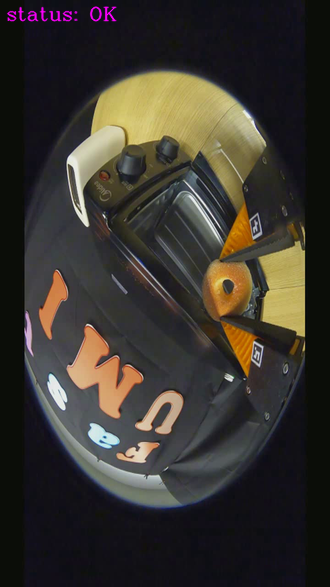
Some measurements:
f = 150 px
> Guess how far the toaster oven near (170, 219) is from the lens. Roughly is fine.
23 cm
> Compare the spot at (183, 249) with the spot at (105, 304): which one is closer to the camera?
the spot at (183, 249)
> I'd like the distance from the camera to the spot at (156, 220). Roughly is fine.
23 cm
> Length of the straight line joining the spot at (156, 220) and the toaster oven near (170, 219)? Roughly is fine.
3 cm
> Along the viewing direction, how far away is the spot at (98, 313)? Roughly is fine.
53 cm
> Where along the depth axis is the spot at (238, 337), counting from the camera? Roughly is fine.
10 cm
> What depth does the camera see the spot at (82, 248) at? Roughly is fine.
52 cm
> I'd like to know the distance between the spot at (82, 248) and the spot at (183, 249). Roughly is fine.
53 cm
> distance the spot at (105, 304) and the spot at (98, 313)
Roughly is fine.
5 cm
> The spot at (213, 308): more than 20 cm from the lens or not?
no
